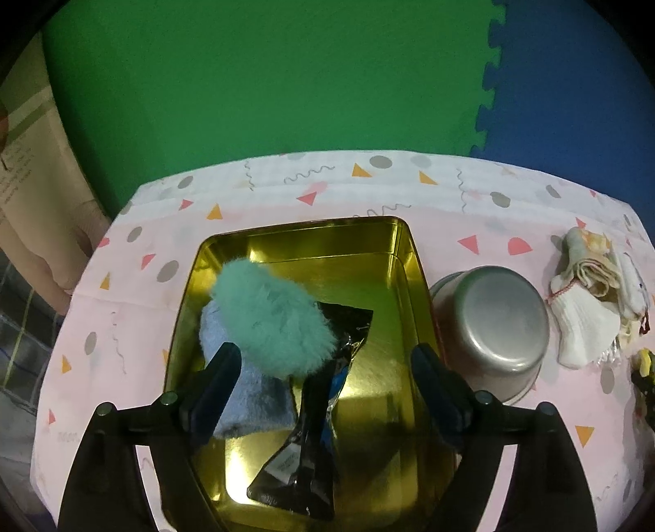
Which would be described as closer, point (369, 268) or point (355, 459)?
point (355, 459)

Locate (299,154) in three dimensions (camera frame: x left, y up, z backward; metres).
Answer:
(0.042, 0.170, -0.361)

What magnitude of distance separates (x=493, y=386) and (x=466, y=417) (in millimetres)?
109

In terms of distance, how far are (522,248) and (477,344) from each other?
0.167 meters

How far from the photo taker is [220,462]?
13.5cm

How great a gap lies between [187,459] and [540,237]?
0.364 meters

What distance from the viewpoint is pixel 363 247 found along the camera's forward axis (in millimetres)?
225

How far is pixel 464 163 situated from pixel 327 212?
230mm

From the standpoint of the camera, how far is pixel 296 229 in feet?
0.676

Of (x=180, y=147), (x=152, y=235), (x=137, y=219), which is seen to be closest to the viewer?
(x=152, y=235)

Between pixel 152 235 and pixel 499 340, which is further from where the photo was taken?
pixel 152 235

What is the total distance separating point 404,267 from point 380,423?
0.121 metres

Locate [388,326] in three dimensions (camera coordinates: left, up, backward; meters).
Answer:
(-0.049, -0.047, -0.193)

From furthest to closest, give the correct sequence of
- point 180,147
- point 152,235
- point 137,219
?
point 180,147
point 137,219
point 152,235

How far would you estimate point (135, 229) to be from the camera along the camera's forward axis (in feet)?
1.025

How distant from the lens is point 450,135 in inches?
12.64

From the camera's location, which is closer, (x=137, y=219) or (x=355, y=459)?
(x=355, y=459)

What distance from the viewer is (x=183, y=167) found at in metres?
0.392

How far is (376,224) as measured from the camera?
0.201 meters

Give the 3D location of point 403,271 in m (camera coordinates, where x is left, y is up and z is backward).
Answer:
(-0.062, -0.004, -0.200)

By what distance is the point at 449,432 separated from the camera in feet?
0.210

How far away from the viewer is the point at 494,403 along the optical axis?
6.2cm

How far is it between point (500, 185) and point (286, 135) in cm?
32.5
